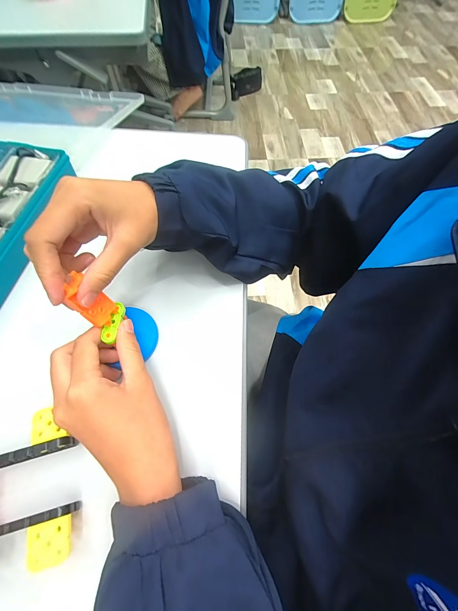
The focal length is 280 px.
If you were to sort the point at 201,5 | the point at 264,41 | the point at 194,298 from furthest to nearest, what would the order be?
1. the point at 264,41
2. the point at 201,5
3. the point at 194,298

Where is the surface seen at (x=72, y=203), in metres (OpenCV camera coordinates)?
(-0.104, -0.068, 0.187)

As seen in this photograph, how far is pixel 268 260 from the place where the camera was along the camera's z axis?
31.4 centimetres

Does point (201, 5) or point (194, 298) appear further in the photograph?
point (201, 5)

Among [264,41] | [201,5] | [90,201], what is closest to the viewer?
[90,201]

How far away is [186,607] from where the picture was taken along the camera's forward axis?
5.87 inches

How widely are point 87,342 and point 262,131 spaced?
5.449ft

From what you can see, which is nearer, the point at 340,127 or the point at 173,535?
the point at 173,535

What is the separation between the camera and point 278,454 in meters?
0.343

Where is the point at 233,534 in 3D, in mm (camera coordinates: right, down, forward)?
(3, 142, 173)

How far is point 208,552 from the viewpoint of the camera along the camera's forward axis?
164 millimetres

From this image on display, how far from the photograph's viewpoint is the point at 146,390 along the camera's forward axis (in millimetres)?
209

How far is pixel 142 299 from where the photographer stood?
0.300m

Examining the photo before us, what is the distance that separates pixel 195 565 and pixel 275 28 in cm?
283.1

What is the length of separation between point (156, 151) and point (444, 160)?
1.335ft

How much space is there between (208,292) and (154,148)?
30.2 centimetres

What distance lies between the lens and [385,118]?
1524 millimetres

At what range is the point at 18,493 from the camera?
0.218 m

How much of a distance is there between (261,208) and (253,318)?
0.639 feet

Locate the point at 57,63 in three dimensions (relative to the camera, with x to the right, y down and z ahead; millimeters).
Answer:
(-394, -559, 645)

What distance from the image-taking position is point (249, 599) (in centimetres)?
16.0

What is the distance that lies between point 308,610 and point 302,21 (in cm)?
299.0
